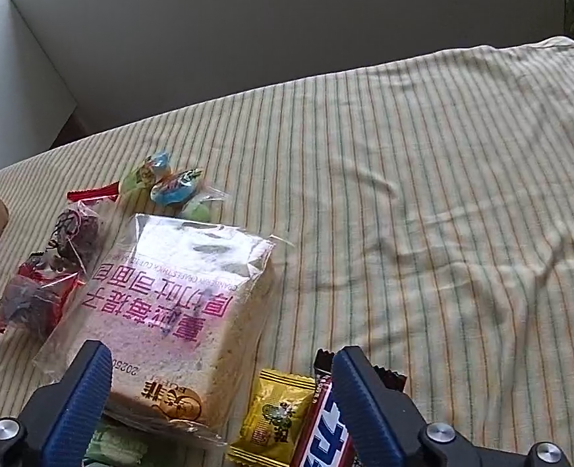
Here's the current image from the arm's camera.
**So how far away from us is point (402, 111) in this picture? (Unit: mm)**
around 292 millimeters

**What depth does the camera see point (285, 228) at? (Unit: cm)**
around 24.8 centimeters

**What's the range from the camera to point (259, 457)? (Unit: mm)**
around 156 millimeters

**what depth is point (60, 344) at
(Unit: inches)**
around 6.7 inches

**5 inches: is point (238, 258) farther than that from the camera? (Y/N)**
Y

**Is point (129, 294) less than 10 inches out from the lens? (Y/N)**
Y

